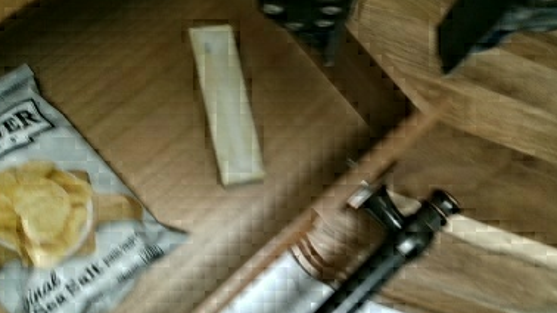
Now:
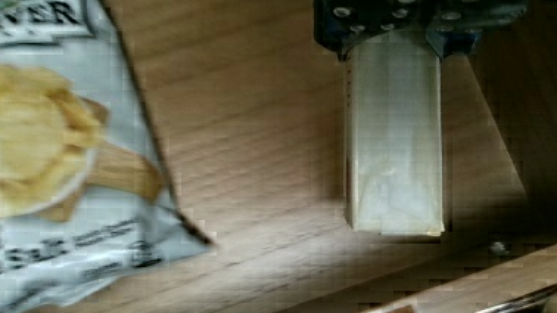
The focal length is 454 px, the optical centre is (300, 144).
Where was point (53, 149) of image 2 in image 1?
[66, 210]
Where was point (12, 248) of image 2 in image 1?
[67, 280]
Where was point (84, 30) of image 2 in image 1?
[45, 124]
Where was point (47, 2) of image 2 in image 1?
[14, 114]
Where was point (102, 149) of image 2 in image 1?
[94, 198]
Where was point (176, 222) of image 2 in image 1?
[159, 227]
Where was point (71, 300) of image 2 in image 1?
[113, 303]
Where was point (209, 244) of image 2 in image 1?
[186, 233]
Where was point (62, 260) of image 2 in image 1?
[100, 276]
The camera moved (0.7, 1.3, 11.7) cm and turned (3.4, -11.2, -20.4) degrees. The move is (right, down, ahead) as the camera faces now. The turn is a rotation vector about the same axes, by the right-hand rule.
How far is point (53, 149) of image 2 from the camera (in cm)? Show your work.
Same point in image 1: (66, 210)
Lens distortion: small
Corrected for the turn = (66, 210) rotated by (-3.4, 11.2, 20.4) degrees = (155, 166)
Parallax in x = 155 - 53 = 102 px
Pixels from centre = 155 - 300 = -145 px
Depth = (focal length * move right - pixels from centre * move ahead) / parallax = (454 * 0.7 - (-145) * 11.7) / 102 = (317.8 - (-1696.5)) / 102 = 2014.3 / 102 = 19.7 cm
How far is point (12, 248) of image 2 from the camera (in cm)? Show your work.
Same point in image 1: (67, 280)
Lens distortion: small
Corrected for the turn = (67, 280) rotated by (-3.4, 11.2, 20.4) degrees = (132, 227)
Parallax in x = 132 - 12 = 120 px
Pixels from centre = 132 - 300 = -168 px
Depth = (focal length * move right - pixels from centre * move ahead) / parallax = (454 * 0.7 - (-168) * 11.7) / 120 = (317.8 - (-1965.6)) / 120 = 2283.4 / 120 = 19.0 cm
